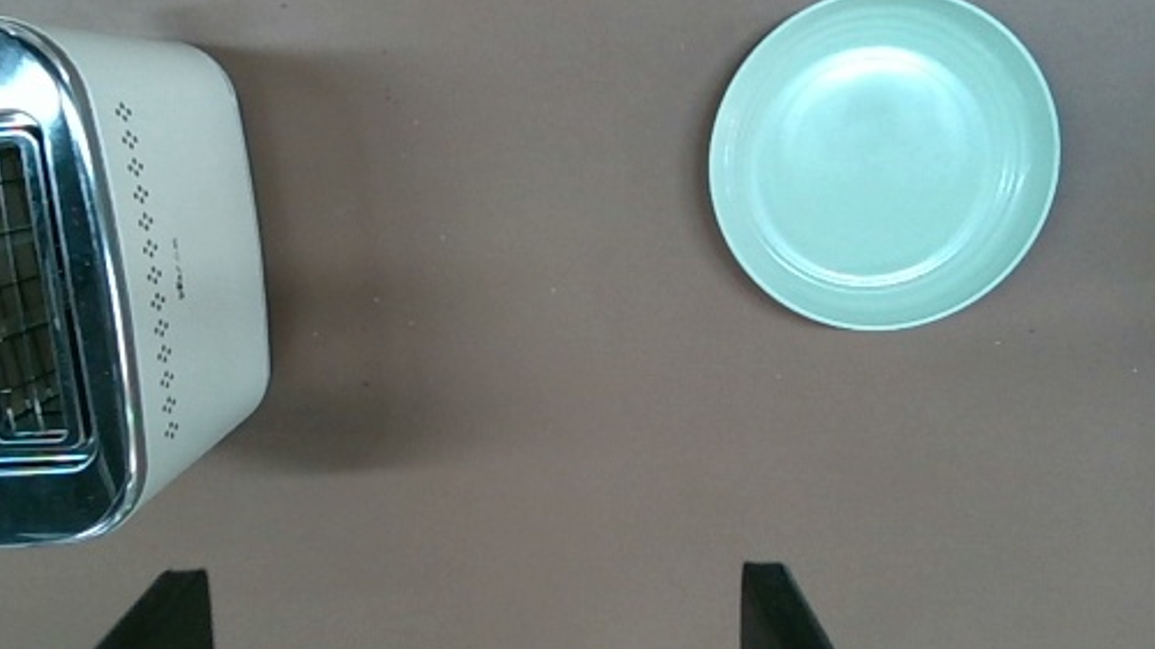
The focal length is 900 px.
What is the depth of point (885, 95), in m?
0.528
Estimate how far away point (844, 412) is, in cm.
56.6
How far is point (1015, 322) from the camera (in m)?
0.549
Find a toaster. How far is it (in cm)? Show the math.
Location: (86, 158)
Edges: (2, 19), (59, 538)
Span in pixels = sqrt((59 - 2)**2 + (538 - 19)**2) = 522 px
True span ~ 24.0 cm
Depth = focal length * true span / span in pixels = 900 * 24.0 / 522 = 41.4 cm
